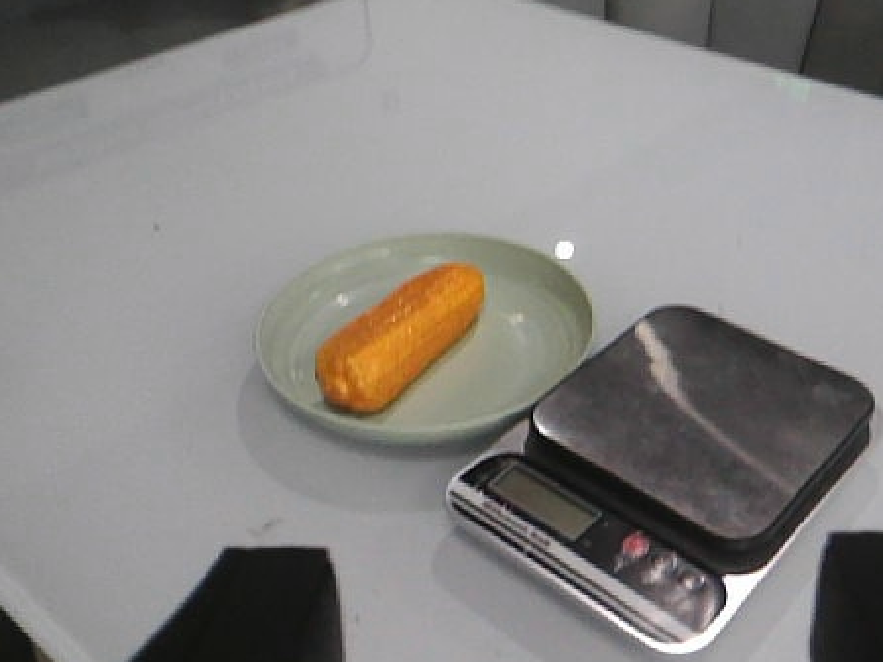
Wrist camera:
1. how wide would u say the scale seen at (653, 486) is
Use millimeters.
140 millimeters.
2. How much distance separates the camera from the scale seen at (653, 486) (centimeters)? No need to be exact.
45 centimeters.
